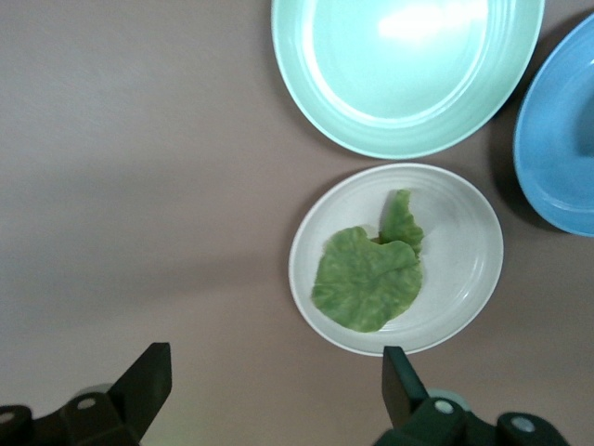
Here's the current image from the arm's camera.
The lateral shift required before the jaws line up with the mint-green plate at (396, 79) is 9 cm right.
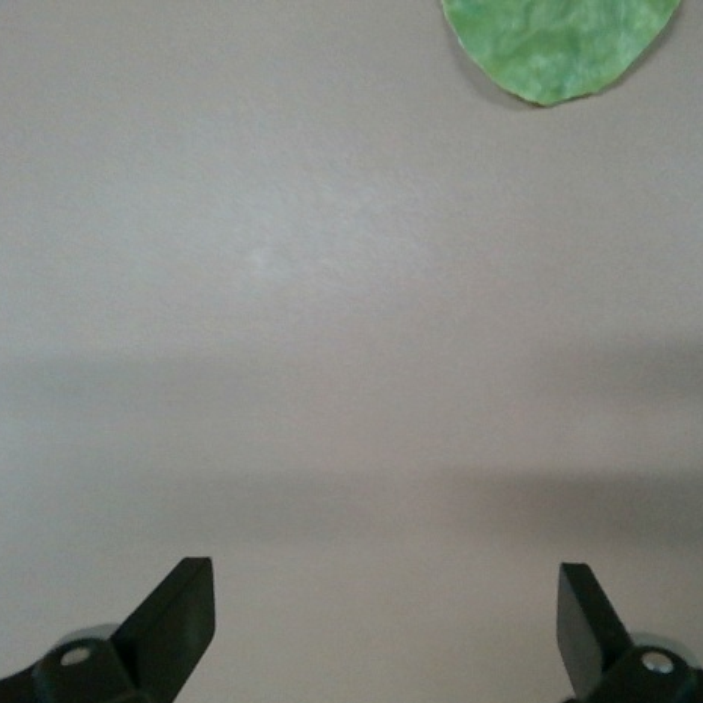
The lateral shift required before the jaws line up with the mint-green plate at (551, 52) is 7 cm right.
